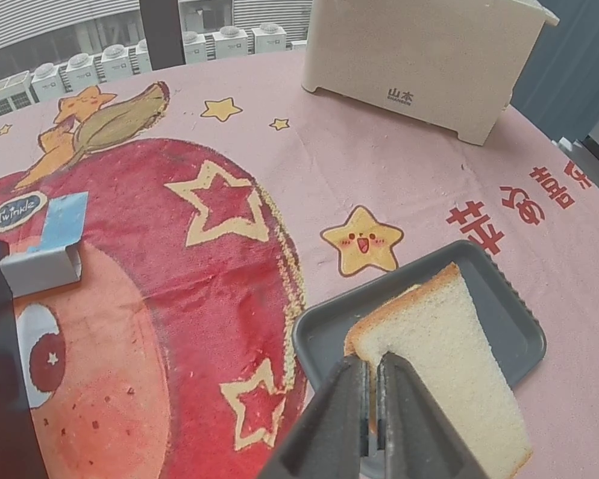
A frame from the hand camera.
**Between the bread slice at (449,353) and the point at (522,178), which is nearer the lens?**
the bread slice at (449,353)

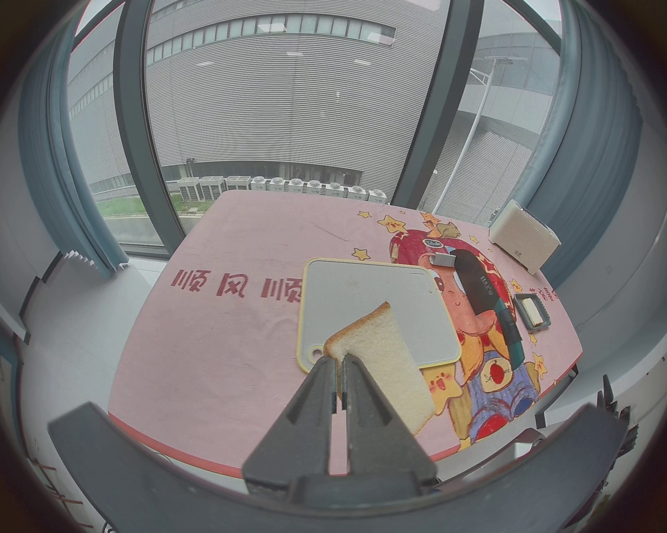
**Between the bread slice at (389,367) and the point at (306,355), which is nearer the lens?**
the bread slice at (389,367)

